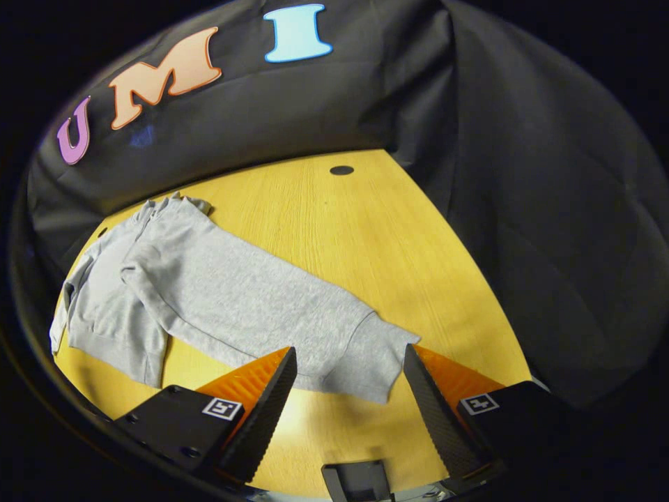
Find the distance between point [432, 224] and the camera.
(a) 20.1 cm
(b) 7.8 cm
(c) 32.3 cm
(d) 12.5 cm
c
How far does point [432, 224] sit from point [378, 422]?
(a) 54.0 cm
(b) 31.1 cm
b
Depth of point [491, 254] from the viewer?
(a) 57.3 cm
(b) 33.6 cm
a
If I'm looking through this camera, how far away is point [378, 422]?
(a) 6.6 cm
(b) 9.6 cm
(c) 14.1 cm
c
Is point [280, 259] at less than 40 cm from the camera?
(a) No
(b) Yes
b
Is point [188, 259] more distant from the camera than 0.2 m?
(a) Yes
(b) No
a
